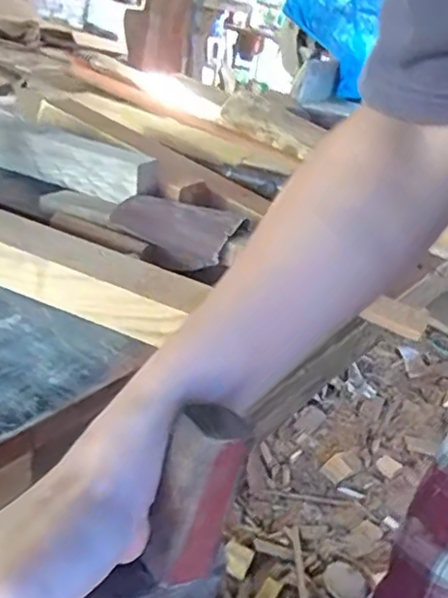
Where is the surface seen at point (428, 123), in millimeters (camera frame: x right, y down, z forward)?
(102, -87, 306)

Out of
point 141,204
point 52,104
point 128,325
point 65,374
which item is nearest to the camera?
point 65,374

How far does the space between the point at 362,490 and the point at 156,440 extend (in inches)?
48.49

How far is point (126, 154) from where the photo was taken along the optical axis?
54.1cm

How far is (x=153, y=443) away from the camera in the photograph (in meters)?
0.230

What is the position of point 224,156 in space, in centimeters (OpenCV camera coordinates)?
(0.1, -17.1, 74.9)

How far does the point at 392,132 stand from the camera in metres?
0.306

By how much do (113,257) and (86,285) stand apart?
0.036 metres

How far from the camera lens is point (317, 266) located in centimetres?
28.3

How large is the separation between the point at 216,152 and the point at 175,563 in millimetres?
595

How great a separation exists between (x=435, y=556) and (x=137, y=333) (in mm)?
416

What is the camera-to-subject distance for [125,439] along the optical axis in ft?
0.746

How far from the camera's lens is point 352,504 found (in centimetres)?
131.6

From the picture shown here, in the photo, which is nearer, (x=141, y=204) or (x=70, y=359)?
(x=70, y=359)

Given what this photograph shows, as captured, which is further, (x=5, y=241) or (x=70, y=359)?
(x=5, y=241)

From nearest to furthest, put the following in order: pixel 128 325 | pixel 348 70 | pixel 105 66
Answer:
pixel 128 325
pixel 105 66
pixel 348 70

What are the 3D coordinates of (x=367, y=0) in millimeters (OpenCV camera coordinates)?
(294, -607, 1266)

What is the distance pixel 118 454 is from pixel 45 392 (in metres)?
0.160

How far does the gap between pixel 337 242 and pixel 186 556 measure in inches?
6.04

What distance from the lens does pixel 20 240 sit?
17.63 inches

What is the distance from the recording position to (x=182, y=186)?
0.566 meters

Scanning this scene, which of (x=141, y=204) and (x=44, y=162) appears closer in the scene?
(x=141, y=204)

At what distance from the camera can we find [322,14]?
4.410 feet
